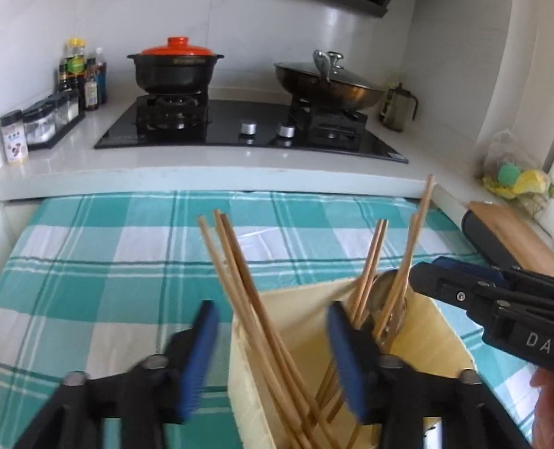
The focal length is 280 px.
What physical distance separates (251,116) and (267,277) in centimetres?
53.9

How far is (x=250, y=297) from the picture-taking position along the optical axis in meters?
0.172

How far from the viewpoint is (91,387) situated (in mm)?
65

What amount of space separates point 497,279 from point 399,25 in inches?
46.58

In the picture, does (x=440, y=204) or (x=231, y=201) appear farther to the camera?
(x=440, y=204)

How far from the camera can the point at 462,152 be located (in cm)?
74.6

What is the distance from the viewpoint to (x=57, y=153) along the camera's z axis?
44.8 centimetres

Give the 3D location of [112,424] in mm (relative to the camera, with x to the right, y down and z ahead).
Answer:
(-151, 183, 176)

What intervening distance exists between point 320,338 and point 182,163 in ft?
1.243

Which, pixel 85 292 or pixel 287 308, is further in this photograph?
pixel 85 292

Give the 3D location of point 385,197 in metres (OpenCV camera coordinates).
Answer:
(0.246, -0.064, 0.609)

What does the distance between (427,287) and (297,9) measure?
102.2cm

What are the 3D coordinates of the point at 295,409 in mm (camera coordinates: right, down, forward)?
(14, 133, 172)

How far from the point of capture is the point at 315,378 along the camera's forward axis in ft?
0.755

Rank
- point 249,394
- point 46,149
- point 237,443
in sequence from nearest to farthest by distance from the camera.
point 249,394, point 237,443, point 46,149

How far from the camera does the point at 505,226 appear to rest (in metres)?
0.469

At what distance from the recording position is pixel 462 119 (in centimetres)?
72.9

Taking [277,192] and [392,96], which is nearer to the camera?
[277,192]

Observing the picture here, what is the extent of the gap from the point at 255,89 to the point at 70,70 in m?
0.650

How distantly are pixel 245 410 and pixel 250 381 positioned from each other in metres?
0.038

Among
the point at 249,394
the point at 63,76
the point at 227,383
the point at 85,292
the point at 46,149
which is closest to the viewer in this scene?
the point at 249,394

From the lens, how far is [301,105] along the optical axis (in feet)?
2.487

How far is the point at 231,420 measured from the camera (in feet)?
0.691
